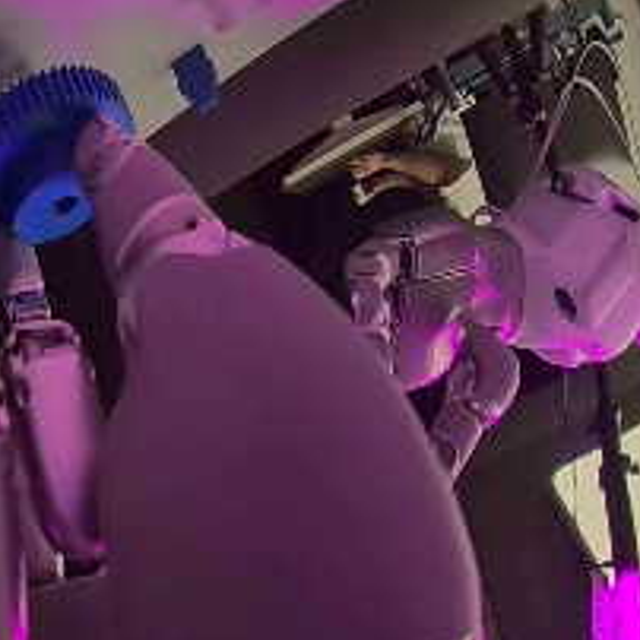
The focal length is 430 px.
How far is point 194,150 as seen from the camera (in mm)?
360

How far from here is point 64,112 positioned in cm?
9.0

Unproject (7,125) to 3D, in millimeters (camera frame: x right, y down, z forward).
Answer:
(-73, -41, 80)

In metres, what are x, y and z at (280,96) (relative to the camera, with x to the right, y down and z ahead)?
(-0.027, -0.156, 0.361)

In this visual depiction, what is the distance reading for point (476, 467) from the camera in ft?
8.34

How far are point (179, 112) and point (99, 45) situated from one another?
115mm

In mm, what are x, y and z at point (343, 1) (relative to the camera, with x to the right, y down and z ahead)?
(26, -155, 246)

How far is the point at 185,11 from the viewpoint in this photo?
0.16 metres

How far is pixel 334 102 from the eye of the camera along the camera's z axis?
498 millimetres

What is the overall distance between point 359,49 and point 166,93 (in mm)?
200

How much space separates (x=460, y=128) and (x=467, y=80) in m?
0.32

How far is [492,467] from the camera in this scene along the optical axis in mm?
2551

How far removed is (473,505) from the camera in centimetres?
243.4

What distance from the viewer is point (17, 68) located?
0.372 ft

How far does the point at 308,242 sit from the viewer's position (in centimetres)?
235.6
